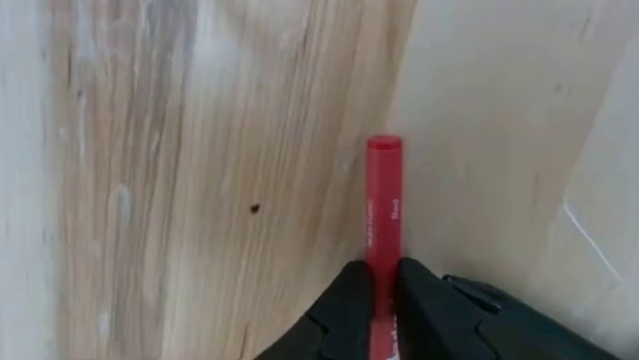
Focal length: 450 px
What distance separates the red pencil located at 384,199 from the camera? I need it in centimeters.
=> The depth is 9.0 cm.
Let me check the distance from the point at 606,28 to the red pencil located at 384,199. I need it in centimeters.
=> They're about 5.4 cm apart.
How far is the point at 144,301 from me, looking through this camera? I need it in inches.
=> 4.4 in.
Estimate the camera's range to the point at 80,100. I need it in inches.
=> About 3.9 in from the camera.
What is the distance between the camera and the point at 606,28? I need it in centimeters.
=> It's 8.3 cm away.
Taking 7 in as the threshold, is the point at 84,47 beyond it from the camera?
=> No.
